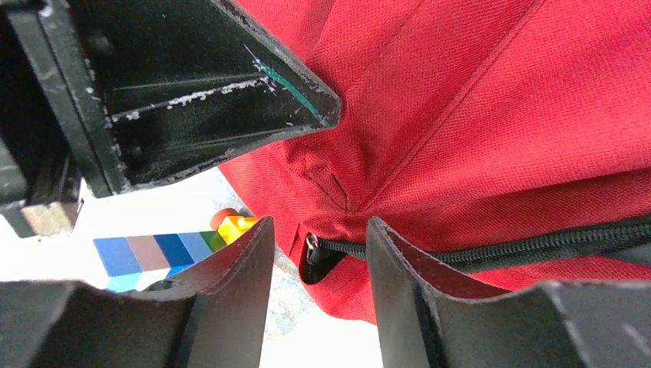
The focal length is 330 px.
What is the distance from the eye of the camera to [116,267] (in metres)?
0.196

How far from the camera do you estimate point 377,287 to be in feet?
0.389

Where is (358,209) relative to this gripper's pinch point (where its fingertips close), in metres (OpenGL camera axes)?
(0.017, 0.006, -0.001)

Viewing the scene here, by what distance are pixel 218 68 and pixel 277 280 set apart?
0.707ft

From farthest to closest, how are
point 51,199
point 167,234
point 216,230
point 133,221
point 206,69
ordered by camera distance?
point 133,221 → point 216,230 → point 167,234 → point 206,69 → point 51,199

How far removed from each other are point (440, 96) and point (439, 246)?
0.069 meters

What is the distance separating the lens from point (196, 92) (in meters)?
0.095

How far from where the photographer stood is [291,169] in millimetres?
147

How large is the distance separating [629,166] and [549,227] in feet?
0.123

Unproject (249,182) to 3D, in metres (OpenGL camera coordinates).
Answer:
(-0.050, 0.002, -0.221)

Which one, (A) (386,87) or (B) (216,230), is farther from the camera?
(B) (216,230)

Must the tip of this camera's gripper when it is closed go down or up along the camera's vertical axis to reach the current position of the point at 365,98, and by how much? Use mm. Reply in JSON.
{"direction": "up", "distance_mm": 51}

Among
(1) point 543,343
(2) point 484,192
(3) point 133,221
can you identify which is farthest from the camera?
(3) point 133,221

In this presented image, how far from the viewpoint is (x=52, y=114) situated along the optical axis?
0.081 m

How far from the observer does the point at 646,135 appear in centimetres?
9.4

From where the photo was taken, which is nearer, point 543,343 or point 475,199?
point 543,343

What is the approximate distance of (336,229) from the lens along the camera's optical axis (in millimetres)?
166

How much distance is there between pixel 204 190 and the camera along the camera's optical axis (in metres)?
0.338

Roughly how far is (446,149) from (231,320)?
0.097m

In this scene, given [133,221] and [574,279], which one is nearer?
[574,279]

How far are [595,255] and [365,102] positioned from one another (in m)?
0.105

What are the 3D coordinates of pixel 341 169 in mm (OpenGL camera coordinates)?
(7, 7, -142)

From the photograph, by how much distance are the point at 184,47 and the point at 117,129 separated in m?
0.028

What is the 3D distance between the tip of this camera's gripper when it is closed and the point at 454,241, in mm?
61

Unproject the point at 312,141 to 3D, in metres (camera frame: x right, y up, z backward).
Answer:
(-0.005, 0.018, -0.139)

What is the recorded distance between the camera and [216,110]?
106mm

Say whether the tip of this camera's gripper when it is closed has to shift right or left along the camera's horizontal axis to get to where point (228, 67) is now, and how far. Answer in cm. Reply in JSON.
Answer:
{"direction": "left", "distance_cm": 2.6}
